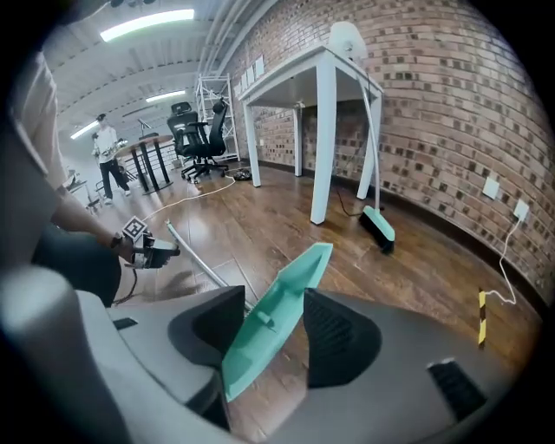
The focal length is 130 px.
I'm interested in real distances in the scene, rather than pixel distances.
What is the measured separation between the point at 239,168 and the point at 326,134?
180.5 cm

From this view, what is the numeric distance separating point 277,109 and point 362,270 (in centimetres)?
169.8

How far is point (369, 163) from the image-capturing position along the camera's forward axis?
2.234 ft

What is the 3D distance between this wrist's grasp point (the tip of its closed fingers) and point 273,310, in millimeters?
259

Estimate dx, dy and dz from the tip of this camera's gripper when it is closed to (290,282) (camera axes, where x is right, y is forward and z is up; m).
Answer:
(0.041, 0.216, -0.107)

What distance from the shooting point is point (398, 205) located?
0.674 metres

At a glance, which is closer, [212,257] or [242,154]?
[212,257]

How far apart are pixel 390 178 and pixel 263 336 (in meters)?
1.038

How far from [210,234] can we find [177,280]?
0.270 m

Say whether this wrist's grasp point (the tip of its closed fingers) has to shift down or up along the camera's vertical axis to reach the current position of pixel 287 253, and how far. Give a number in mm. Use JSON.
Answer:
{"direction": "down", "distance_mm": 69}

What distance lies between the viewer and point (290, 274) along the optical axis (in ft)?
1.002

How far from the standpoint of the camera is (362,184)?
775 mm

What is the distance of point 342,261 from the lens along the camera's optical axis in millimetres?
428

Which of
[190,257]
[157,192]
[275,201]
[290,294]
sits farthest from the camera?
[157,192]

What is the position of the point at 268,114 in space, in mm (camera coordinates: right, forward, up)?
(-113, 1392, 1361)

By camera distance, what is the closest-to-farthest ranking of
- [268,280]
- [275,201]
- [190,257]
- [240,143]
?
1. [268,280]
2. [190,257]
3. [275,201]
4. [240,143]

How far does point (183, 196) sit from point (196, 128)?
138.4 cm

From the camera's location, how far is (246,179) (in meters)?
1.334

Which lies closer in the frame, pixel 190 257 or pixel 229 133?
pixel 190 257

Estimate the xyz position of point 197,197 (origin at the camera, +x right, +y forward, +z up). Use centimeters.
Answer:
(-71.7, 105.3, 21.6)

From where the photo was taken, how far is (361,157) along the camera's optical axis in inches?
30.95

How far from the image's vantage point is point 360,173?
0.838 meters

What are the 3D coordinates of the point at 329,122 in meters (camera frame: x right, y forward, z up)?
(0.181, 0.374, 0.345)

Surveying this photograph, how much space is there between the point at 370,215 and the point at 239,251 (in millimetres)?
593

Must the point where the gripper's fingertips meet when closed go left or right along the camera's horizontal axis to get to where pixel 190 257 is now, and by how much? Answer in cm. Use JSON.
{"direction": "left", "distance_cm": 35.6}

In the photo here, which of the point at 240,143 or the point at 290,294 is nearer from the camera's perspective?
the point at 290,294

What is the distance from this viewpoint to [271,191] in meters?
1.026
